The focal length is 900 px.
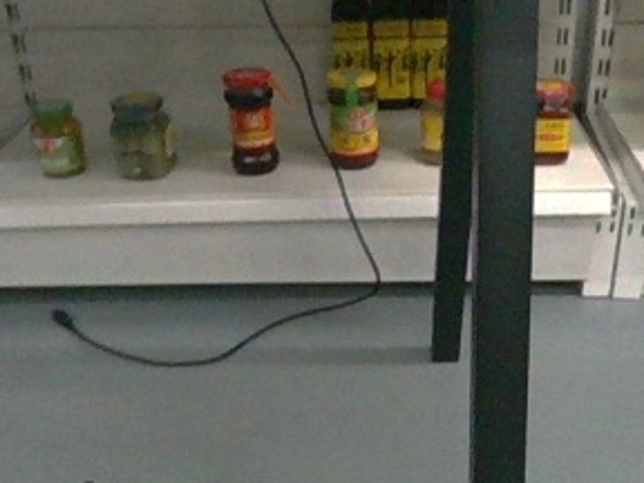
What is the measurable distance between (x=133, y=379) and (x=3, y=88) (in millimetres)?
678

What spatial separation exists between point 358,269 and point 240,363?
212 mm

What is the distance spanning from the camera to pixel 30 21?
4.968ft

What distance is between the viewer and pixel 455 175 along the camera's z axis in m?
0.920

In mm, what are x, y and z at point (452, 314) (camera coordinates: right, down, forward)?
(159, 88, 1079)

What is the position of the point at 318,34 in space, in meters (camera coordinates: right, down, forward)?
(-0.003, -0.334, 1.485)

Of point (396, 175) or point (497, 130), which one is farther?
point (396, 175)

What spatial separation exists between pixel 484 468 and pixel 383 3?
0.959m

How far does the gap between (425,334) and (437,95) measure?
318mm

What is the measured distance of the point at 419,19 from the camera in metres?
1.389

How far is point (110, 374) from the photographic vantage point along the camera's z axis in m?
1.144

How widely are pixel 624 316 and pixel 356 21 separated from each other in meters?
0.604

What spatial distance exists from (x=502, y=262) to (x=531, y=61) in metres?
0.126

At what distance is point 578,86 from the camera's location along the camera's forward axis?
4.940 feet

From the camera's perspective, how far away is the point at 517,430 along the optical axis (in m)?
0.590

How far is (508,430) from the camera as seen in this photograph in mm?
588

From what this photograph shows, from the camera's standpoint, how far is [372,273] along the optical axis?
4.067ft

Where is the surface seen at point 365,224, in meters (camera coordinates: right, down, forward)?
(0.059, -0.022, 1.199)

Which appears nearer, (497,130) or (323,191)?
(497,130)

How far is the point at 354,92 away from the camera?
1.211 meters
